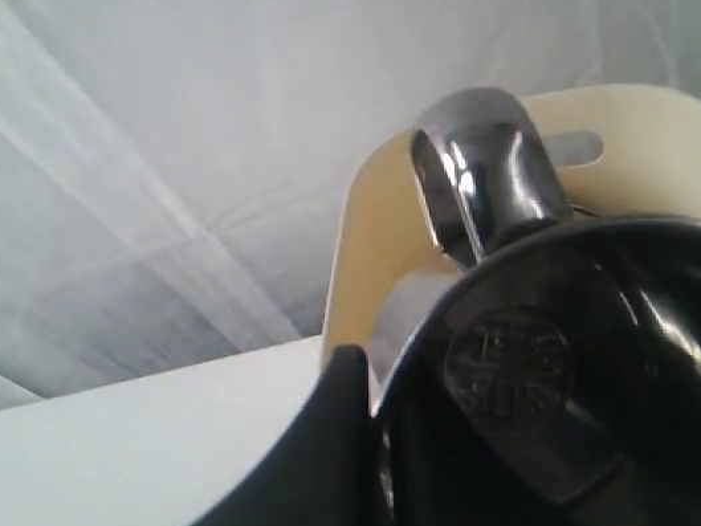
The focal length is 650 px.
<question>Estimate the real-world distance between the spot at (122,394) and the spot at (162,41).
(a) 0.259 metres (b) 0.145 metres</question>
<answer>a</answer>
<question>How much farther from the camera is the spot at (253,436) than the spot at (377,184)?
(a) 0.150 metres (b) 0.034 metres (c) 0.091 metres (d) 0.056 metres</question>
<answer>c</answer>
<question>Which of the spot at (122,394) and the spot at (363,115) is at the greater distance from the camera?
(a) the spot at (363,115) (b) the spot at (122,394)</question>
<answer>b</answer>
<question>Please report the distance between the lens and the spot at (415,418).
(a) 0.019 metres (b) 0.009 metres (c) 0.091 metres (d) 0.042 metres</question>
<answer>c</answer>
